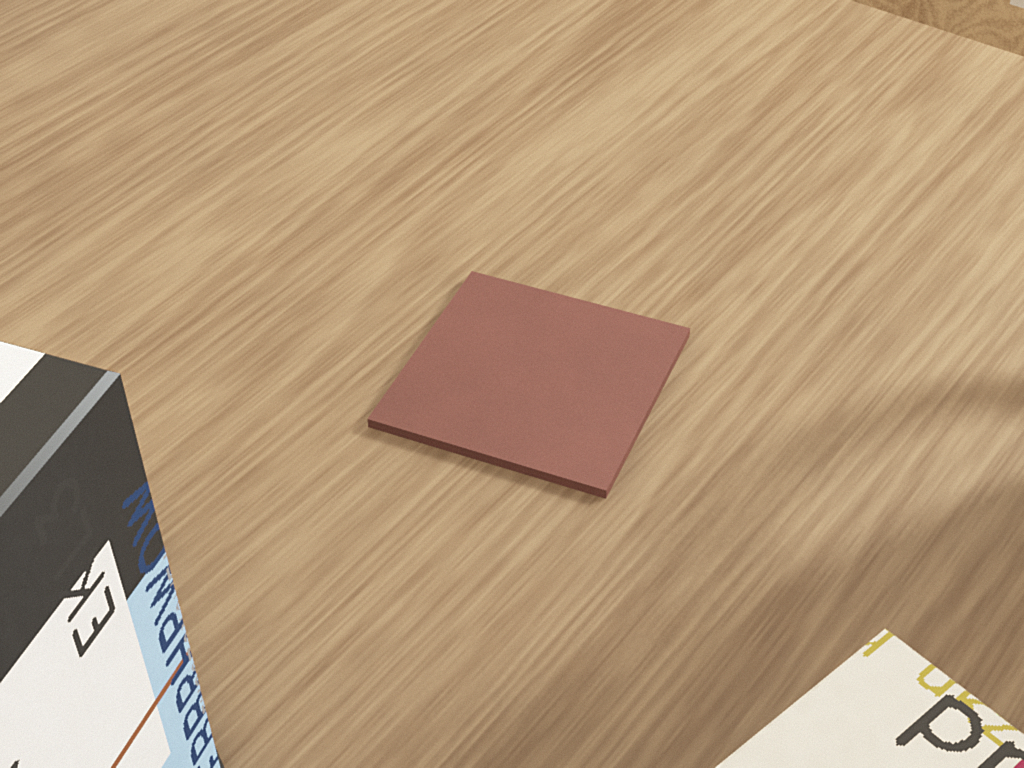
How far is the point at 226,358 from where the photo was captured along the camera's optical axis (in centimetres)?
35.4

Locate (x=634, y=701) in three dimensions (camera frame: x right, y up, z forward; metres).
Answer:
(0.023, -0.059, 0.282)

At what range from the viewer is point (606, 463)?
324 millimetres

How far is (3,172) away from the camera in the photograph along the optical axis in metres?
0.41

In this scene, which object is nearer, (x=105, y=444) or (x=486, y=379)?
(x=105, y=444)

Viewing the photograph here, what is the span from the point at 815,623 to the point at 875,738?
5.3 cm

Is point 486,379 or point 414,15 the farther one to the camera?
point 414,15

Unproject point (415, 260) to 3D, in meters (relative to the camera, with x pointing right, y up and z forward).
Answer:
(-0.024, 0.031, 0.380)

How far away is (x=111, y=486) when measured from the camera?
153 mm

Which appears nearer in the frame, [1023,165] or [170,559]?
[170,559]

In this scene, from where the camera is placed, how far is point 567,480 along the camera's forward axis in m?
0.32

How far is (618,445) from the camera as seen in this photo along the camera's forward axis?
32.8 centimetres

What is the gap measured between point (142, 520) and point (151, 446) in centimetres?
17.6

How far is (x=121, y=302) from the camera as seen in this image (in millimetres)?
369

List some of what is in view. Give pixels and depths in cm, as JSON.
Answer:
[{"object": "tile", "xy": [533, 382], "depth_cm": 34.3}]

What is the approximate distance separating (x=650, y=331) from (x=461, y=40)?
0.15 meters

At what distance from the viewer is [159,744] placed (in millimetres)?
178

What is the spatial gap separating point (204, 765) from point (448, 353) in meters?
0.17
